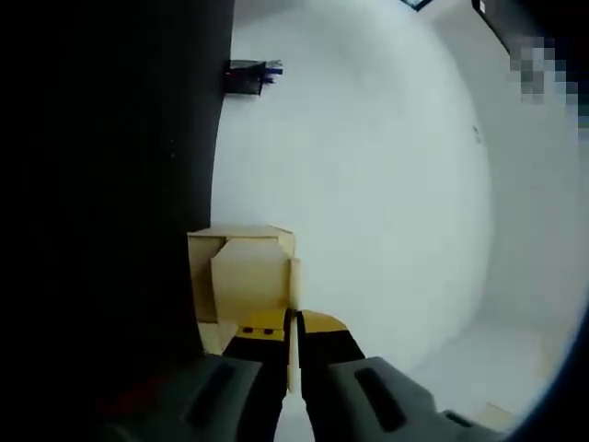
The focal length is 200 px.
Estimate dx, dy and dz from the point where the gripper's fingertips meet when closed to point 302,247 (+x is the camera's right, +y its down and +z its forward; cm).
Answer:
(1.2, 0.1, 26.2)

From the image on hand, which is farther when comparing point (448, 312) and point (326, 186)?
point (448, 312)

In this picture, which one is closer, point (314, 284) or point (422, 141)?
point (314, 284)

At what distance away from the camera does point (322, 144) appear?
402 mm

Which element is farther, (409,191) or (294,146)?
(409,191)

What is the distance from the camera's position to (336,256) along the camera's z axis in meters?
0.409

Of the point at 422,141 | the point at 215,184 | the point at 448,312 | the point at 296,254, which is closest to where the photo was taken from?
the point at 215,184

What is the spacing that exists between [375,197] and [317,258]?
0.657 ft

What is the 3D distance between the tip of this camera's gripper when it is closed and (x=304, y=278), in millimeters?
272

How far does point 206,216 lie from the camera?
0.289 meters

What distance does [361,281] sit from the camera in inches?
16.89

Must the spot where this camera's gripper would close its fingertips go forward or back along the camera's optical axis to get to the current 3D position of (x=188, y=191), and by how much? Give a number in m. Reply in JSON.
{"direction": "forward", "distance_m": 0.048}

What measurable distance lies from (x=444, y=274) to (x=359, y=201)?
48.5 centimetres

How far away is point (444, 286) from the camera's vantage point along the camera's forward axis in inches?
21.65

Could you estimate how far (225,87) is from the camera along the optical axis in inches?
11.92

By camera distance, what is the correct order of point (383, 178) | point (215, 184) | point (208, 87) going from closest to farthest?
1. point (208, 87)
2. point (215, 184)
3. point (383, 178)

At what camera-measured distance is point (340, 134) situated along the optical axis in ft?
1.358

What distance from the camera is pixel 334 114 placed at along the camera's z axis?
411 mm

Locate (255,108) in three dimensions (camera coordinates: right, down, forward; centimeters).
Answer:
(-9.0, -24.2, 36.0)

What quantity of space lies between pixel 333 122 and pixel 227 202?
0.298 meters

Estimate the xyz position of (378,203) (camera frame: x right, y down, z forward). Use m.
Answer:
(0.196, -0.044, 0.443)

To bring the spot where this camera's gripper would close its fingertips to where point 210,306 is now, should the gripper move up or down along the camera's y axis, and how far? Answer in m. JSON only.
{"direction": "down", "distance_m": 0.025}

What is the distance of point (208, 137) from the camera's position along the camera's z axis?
256mm

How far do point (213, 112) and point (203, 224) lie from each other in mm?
177

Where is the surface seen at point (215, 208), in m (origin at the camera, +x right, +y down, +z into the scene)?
(-0.153, -0.024, 0.342)

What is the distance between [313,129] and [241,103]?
169 mm

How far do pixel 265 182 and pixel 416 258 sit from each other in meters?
0.464
